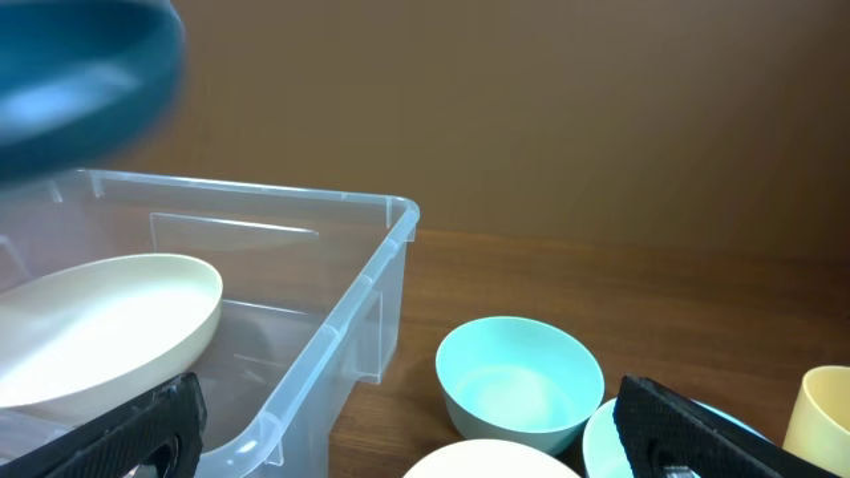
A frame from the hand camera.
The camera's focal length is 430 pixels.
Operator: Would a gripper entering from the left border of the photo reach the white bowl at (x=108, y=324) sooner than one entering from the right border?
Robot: Yes
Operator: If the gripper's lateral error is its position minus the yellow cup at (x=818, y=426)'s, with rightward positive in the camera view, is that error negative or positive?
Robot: Negative
